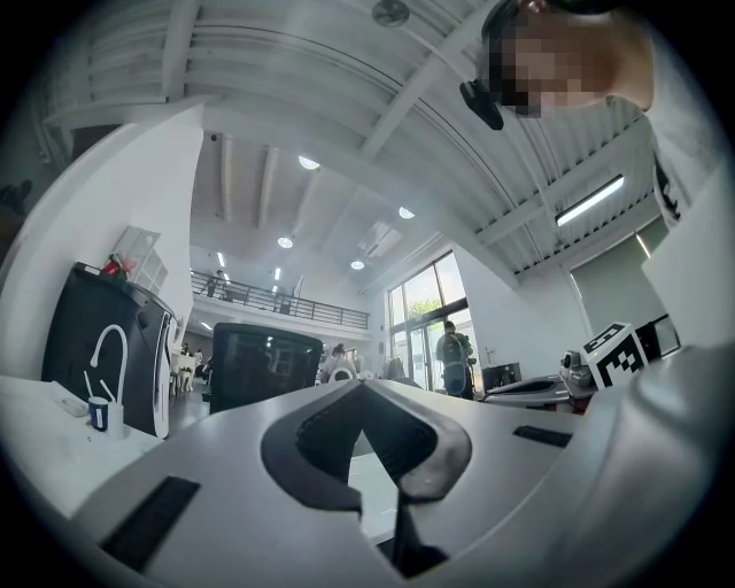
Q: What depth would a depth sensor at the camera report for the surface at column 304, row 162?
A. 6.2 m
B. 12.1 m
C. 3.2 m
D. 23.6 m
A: C. 3.2 m
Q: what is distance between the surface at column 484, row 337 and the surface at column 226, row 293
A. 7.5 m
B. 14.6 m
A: A. 7.5 m
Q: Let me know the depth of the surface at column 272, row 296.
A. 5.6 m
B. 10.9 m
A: A. 5.6 m
